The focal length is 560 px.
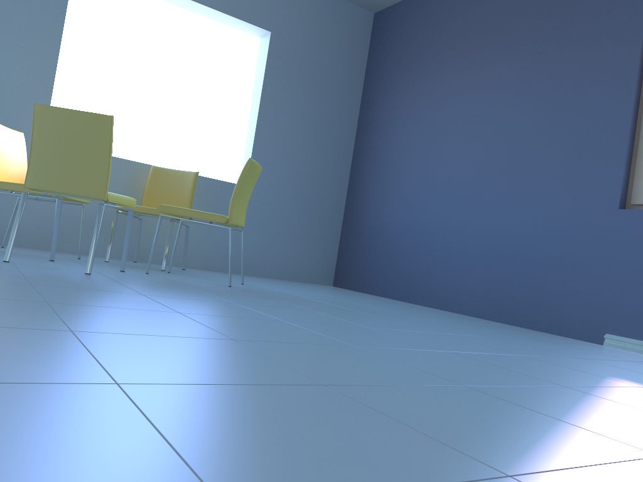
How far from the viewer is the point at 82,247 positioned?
3.82 meters

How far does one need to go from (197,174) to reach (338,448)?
136 inches

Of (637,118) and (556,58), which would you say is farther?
(556,58)

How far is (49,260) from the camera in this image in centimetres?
290

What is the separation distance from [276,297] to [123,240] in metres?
1.75

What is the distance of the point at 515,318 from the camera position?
333 centimetres

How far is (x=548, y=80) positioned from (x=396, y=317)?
184 cm

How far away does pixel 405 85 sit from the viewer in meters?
4.53

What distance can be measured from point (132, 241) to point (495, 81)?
2756mm

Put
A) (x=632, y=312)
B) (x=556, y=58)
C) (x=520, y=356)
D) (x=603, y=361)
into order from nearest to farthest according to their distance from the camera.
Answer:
(x=520, y=356)
(x=603, y=361)
(x=632, y=312)
(x=556, y=58)

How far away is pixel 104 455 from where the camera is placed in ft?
1.73

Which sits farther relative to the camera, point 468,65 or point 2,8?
point 468,65

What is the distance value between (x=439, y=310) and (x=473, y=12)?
2.15 m

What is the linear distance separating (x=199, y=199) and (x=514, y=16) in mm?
2563

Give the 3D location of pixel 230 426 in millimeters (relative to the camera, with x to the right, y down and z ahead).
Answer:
(-110, 222, 667)

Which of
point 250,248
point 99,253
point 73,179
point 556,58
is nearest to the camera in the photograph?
point 73,179

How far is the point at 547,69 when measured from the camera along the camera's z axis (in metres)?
3.40

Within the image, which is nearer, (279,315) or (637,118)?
(279,315)

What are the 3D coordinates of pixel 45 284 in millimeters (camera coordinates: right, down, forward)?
(-896, 142, 1808)

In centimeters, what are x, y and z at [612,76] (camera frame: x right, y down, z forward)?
(159, -90, 304)

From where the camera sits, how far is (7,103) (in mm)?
3532

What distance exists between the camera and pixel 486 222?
11.9ft

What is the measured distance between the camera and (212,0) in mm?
4226
